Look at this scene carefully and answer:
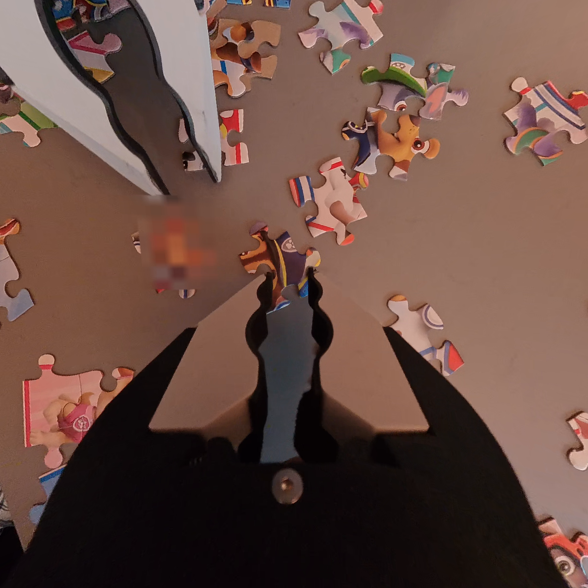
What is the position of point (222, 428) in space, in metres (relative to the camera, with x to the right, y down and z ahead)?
(-0.017, 0.033, 0.064)

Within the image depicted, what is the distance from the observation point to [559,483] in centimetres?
14.3

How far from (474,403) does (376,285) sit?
0.275 ft

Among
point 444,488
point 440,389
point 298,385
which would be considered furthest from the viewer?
point 298,385

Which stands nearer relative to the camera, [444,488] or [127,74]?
[444,488]

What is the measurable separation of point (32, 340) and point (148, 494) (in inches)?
6.64

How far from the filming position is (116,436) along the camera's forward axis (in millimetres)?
59

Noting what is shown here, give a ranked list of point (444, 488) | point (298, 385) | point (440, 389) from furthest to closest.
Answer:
point (298, 385), point (440, 389), point (444, 488)

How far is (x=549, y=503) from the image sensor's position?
0.142 metres

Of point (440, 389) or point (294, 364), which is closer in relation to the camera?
point (440, 389)

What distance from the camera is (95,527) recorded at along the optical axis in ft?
0.140

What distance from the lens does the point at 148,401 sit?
67 mm

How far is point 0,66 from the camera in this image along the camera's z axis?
0.293 ft

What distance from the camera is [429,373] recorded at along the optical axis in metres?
0.077

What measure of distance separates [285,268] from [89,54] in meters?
0.180

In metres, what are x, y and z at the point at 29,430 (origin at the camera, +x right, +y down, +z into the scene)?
(-0.153, 0.080, 0.151)

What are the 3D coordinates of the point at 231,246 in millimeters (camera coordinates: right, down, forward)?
(-37, -27, 158)

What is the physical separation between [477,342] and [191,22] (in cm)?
19.5

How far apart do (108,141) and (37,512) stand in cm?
20.2

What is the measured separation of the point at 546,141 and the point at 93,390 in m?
0.298

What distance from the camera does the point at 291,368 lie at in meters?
0.152

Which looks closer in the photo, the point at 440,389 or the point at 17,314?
the point at 440,389

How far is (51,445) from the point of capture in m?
0.150
